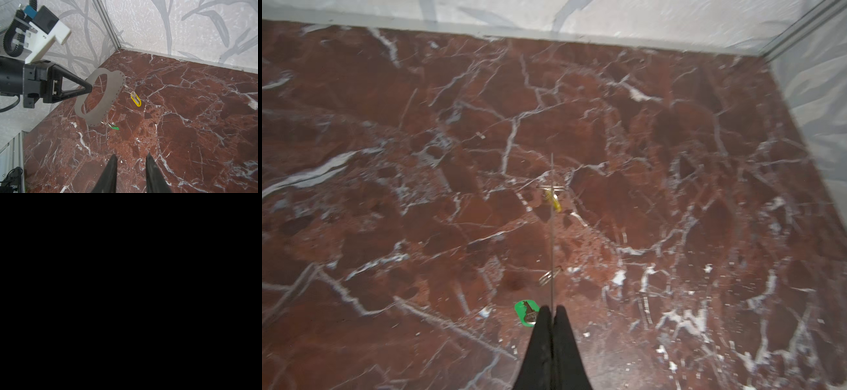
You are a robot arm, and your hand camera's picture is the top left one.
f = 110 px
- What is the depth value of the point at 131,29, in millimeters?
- Approximately 588 millimeters.
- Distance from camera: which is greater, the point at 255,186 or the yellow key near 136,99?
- I'd go with the yellow key near 136,99.
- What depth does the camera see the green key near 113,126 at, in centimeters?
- I'd say 38.2 centimeters.
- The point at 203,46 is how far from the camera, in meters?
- The camera is 0.394 meters from the point at 203,46.
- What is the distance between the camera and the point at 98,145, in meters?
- That's 0.363 meters.
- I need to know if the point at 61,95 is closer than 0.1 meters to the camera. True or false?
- False.
